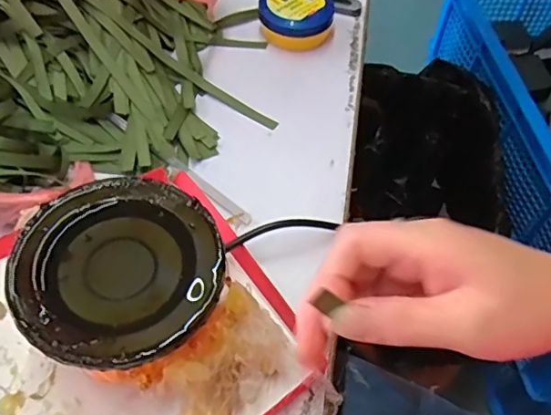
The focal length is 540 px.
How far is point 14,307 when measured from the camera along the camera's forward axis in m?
0.292

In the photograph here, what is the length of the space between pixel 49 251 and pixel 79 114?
18.6cm

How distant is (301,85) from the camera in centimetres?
51.3

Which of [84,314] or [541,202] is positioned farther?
[541,202]

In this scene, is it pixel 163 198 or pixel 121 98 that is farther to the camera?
pixel 121 98

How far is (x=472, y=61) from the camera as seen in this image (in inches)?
39.46

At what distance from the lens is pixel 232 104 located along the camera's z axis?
0.495 metres

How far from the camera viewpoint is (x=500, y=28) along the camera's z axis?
117.8cm

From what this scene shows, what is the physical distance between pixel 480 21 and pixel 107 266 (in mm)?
838

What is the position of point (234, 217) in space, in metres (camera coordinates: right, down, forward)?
(-0.031, 0.008, 0.423)

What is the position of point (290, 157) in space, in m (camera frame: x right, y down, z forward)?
(0.013, -0.043, 0.467)

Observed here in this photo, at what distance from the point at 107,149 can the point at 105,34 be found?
113mm

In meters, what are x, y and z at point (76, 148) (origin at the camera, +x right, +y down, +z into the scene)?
(-0.163, -0.048, 0.457)

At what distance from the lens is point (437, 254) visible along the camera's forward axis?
0.237m

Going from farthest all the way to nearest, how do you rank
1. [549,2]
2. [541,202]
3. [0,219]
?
[549,2] > [541,202] > [0,219]

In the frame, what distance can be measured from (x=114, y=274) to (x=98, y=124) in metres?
0.198

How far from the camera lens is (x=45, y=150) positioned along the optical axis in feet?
1.479

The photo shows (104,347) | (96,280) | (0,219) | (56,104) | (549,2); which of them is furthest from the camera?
(549,2)

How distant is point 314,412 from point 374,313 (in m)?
0.131

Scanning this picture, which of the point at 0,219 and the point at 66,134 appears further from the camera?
the point at 66,134

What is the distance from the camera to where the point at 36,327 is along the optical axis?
28.6 centimetres

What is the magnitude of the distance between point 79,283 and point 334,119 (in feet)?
0.894

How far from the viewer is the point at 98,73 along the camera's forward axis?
1.598 feet
